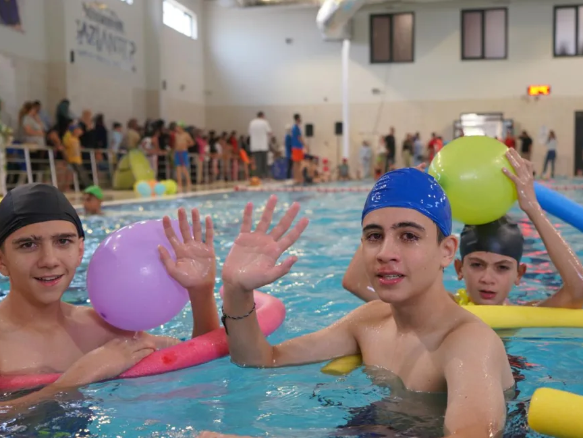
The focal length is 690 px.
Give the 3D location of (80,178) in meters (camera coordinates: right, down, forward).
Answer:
(-4.41, -0.84, 14.50)

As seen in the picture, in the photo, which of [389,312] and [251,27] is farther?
[251,27]

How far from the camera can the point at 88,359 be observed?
2733mm

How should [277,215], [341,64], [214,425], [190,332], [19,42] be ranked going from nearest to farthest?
[214,425], [190,332], [277,215], [19,42], [341,64]

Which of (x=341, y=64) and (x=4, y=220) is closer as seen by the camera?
(x=4, y=220)

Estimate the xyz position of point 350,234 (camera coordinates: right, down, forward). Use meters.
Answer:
(0.73, 0.20, 8.54)

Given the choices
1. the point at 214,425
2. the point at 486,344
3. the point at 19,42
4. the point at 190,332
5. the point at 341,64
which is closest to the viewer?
the point at 486,344

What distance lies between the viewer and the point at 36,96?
16.2 metres

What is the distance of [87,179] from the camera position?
14.4 metres

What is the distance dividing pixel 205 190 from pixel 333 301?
489 inches

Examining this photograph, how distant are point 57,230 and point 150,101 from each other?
19.8m

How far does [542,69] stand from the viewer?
80.4ft

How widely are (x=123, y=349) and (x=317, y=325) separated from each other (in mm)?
1640

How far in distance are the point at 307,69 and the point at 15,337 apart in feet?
80.1

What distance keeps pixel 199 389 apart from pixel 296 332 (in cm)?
132

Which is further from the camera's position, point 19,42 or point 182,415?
point 19,42

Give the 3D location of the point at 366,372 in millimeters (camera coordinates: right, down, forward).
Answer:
(285, 580, 2600)

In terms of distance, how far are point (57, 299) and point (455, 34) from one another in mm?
24359

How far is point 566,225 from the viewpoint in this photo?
8916 millimetres

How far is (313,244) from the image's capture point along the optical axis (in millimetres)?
7762

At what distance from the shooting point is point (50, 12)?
16522 millimetres

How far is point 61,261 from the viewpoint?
263cm

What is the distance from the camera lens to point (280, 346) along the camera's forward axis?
2759 millimetres
